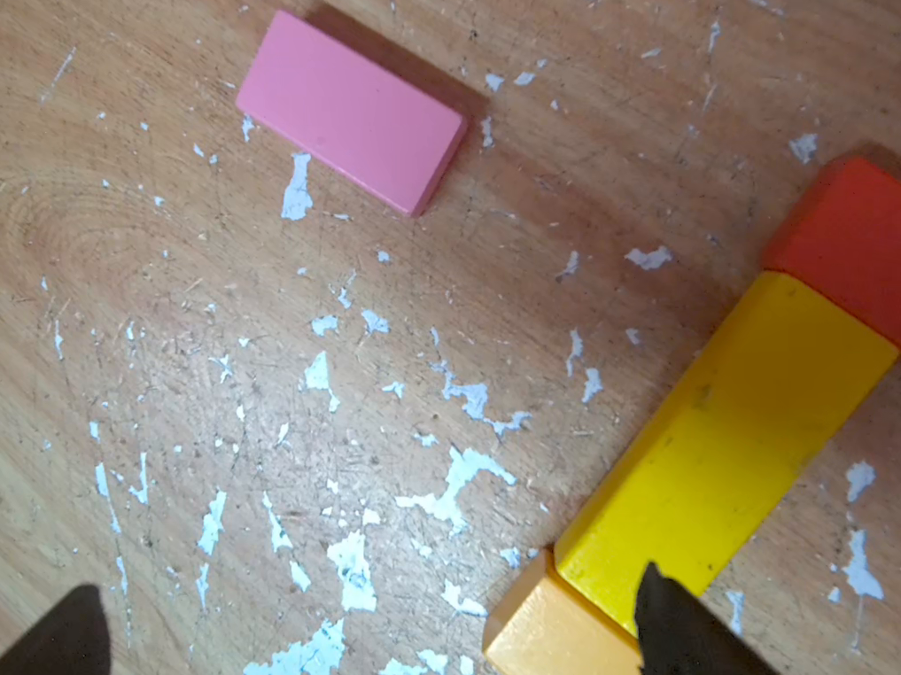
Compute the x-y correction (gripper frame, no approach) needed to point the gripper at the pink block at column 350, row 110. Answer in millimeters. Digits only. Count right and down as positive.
[-8, -53]
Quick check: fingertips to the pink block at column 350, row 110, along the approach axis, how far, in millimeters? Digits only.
101
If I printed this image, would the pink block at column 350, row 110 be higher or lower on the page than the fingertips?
Higher
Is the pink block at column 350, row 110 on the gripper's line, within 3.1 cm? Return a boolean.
False
